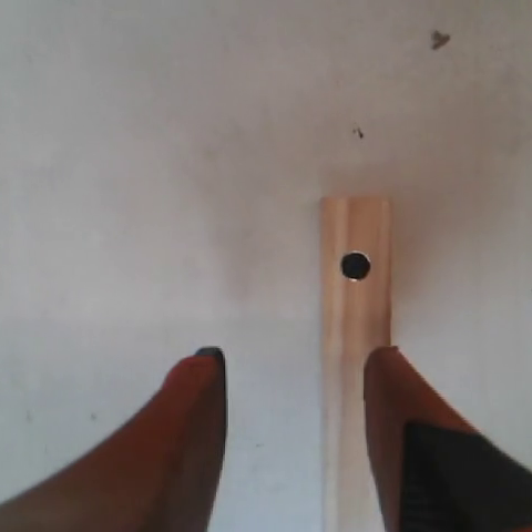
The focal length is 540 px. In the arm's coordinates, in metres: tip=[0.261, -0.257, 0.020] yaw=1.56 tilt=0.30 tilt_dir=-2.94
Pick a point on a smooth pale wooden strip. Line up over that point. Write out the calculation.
Smooth pale wooden strip: at (355, 222)
Spot straight below the gripper: (305, 350)
Gap right in the image ≈ 0.013 m
Gap up in the image ≈ 0.036 m
Image right, in the arm's axes = (cos(yaw), sin(yaw)) = (cos(1.56), sin(1.56)) = (0.011, 1.000)
Image up, in the arm's axes = (-sin(yaw), cos(yaw)) = (-1.000, 0.011)
Move = gap right × image right + gap up × image up = 0.013 × (0.011, 1.000) + 0.036 × (-1.000, 0.011) = (-0.036, 0.013) m
New position = tip + move = (0.261, -0.257) + (-0.036, 0.013) = (0.225, -0.244) m
Length of the move = √((-0.036)² + 0.013²) = 0.038 m
Lined up before the move (within 0.02 m)? 0.038 ≥ 0.02, so no
